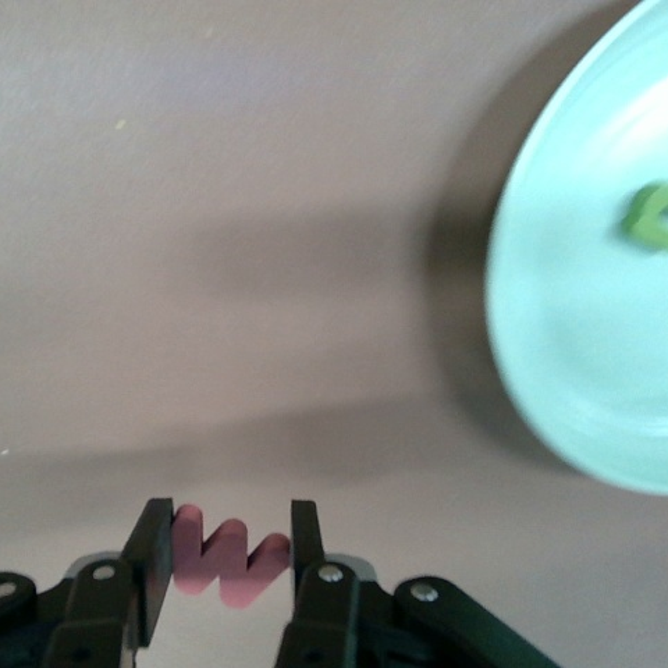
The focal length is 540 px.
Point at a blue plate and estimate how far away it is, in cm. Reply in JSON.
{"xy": [601, 316], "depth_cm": 21.7}
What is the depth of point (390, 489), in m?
0.240
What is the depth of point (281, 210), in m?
0.202
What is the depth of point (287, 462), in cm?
23.3
